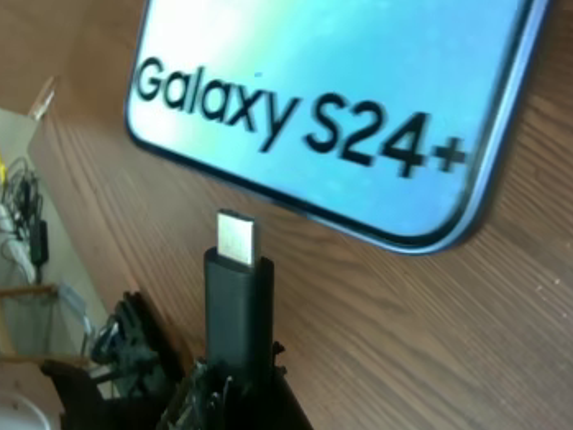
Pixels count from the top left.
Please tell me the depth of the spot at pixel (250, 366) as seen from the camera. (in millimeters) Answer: It's roughly 84 mm from the lens.
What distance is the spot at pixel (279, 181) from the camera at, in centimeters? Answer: The depth is 8.5 cm.
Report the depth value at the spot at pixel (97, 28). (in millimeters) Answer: The spot at pixel (97, 28) sits about 761 mm away.
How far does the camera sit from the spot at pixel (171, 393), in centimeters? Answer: Approximately 49.4 cm.
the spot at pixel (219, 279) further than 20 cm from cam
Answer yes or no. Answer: no
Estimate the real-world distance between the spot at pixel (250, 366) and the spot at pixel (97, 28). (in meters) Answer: They're about 0.790 m apart.
